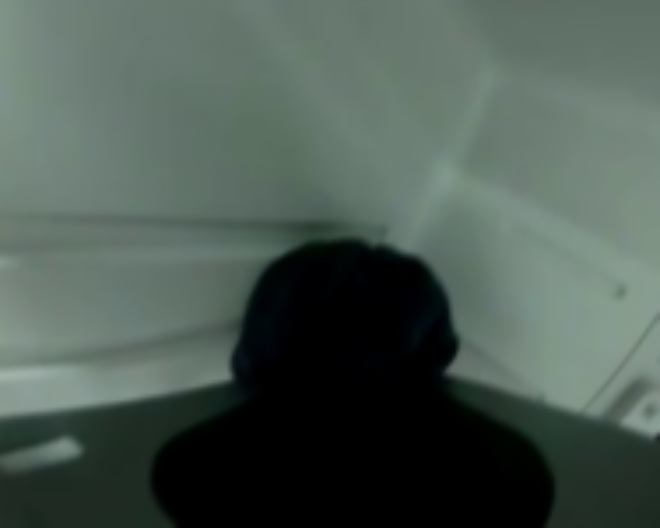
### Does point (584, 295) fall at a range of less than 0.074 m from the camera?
no

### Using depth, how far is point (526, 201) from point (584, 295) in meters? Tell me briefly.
About 0.045 m, straight-line.

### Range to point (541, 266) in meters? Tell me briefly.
Close to 0.104 m.

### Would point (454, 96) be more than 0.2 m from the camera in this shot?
no

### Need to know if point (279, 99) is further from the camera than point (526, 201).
no

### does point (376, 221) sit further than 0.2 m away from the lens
no

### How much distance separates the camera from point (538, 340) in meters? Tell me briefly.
About 0.107 m from the camera.

